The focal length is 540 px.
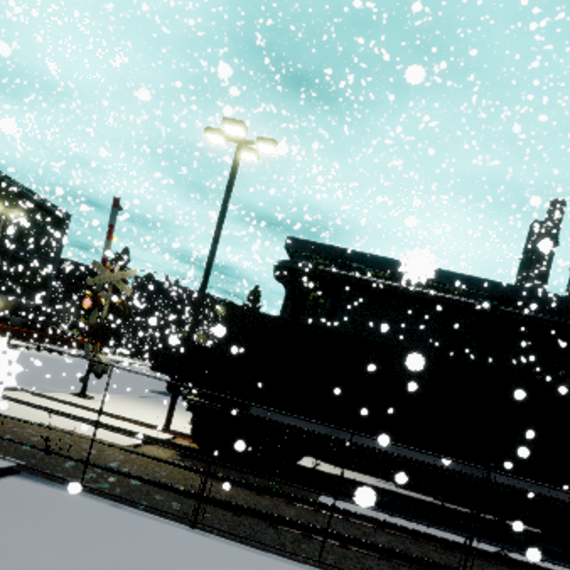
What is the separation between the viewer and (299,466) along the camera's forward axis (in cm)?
1533

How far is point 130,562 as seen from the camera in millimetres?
6361

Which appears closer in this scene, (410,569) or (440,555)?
(410,569)

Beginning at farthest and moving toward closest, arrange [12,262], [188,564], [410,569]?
[12,262]
[410,569]
[188,564]

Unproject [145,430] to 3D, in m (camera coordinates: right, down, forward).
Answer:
(-4.18, 4.49, 15.70)

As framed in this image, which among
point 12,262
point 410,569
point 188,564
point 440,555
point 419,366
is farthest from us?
point 12,262

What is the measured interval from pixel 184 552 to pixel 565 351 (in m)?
27.6

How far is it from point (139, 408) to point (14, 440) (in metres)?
10.7

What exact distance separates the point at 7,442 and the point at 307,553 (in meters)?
6.02

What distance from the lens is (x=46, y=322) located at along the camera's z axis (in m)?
55.6

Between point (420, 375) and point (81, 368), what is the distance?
29.2m

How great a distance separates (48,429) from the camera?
39.5ft

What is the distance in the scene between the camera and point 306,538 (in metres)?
8.52

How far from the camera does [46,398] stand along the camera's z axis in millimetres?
16959

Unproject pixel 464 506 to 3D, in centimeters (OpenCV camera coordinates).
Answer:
(611, 761, 1723)

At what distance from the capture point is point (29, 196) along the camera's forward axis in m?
56.9

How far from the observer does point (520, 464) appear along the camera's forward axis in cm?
1233

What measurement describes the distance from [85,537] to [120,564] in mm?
843

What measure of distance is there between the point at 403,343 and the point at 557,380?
29.3ft

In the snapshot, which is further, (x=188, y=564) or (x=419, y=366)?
(x=188, y=564)

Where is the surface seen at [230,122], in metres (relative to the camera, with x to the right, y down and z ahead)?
(-1.67, -4.73, 17.70)

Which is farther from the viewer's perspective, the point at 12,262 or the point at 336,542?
the point at 12,262

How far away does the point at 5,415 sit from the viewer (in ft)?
40.4
